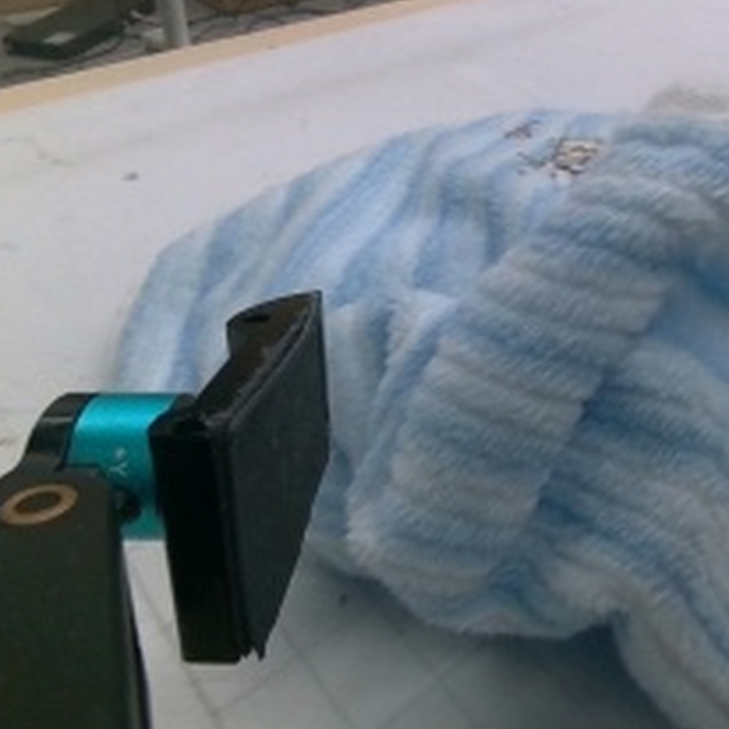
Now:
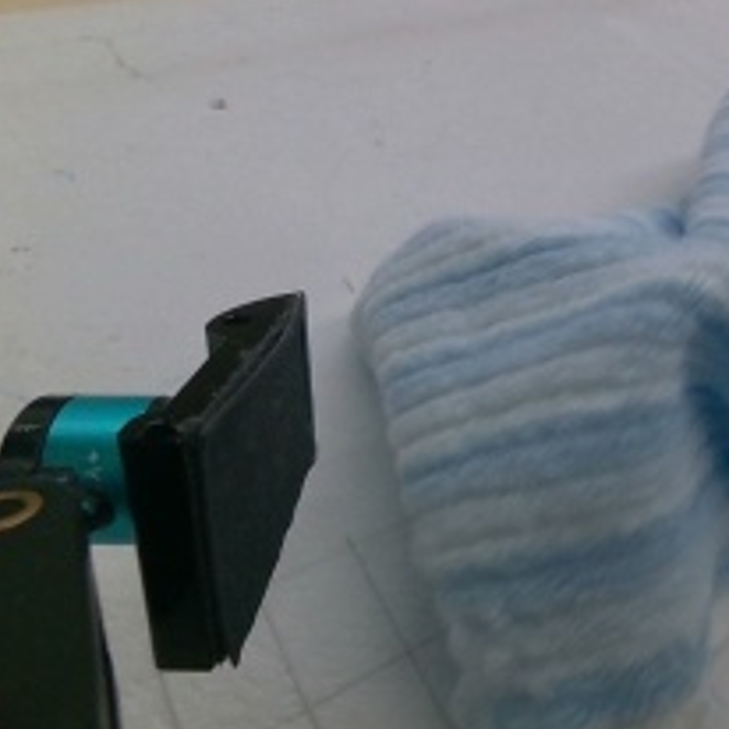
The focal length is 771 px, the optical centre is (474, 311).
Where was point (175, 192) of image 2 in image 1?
[103, 248]
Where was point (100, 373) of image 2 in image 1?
[60, 385]
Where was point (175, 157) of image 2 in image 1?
[99, 221]
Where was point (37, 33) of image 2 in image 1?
out of view
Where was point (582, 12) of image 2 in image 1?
[435, 64]
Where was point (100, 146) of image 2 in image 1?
[35, 221]
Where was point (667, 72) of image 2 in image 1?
[509, 102]
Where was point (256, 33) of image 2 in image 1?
[157, 116]
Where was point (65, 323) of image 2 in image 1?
[26, 354]
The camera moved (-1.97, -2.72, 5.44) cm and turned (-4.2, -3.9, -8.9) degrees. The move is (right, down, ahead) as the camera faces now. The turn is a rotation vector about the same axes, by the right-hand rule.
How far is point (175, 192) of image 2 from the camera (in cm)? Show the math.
In image 1: (103, 248)
Lens distortion: small
Corrected for the turn = (103, 248) rotated by (4.2, 3.9, 8.9) degrees = (180, 142)
Shift in y = 142 - 192 = -50 px
Pixels from centre = 142 - 311 = -169 px
Depth = (focal length × move down - pixels from centre × move ahead) / shift = (771 × (-2.72) - (-169) × 5.44) / (-50) = (-2097.12 - (-919.36)) / (-50) = -1177.76 / (-50) = 23.6 cm
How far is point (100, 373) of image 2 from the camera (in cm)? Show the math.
In image 1: (60, 385)
Lens distortion: small
Corrected for the turn = (60, 385) rotated by (4.2, 3.9, 8.9) degrees = (124, 268)
Shift in y = 268 - 373 = -105 px
Pixels from centre = 268 - 311 = -43 px
Depth = (focal length × move down - pixels from centre × move ahead) / shift = (771 × (-2.72) - (-43) × 5.44) / (-105) = (-2097.12 - (-233.92)) / (-105) = -1863.2 / (-105) = 17.7 cm
